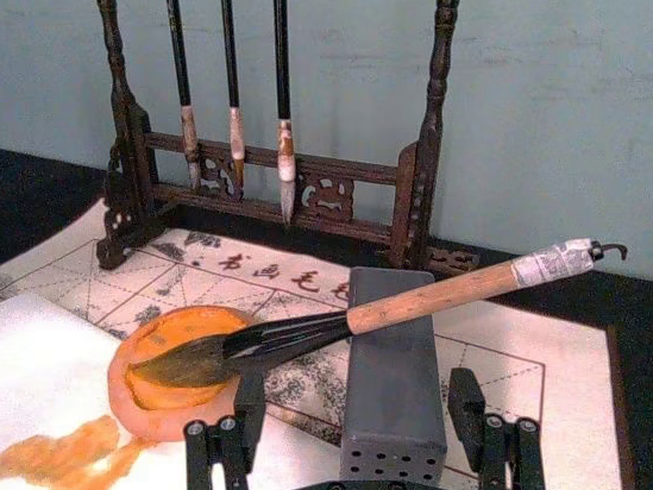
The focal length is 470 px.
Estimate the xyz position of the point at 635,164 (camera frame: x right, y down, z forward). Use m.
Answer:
(0.244, -0.063, 0.360)

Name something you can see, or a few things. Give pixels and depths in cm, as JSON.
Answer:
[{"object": "brush", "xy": [410, 305], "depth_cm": 21.9}]

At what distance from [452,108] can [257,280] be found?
0.727ft

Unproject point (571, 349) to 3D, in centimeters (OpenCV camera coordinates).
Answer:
(16.8, 7.1, 31.6)

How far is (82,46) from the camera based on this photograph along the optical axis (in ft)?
1.765

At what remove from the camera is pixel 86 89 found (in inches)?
22.34

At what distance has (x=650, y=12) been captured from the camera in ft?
1.027

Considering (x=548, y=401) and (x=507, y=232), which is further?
(x=507, y=232)

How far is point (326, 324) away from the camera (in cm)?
23.8

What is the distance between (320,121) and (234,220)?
0.433 ft

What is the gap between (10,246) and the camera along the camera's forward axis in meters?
0.444

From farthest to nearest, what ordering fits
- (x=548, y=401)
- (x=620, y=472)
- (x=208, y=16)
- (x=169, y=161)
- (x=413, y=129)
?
(x=169, y=161), (x=208, y=16), (x=413, y=129), (x=548, y=401), (x=620, y=472)

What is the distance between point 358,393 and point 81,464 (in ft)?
0.506

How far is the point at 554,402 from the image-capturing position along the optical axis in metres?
0.279

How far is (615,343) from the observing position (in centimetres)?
31.6

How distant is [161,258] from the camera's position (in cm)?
42.1

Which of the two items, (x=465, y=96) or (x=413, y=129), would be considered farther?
(x=413, y=129)

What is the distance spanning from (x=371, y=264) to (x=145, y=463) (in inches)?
9.20
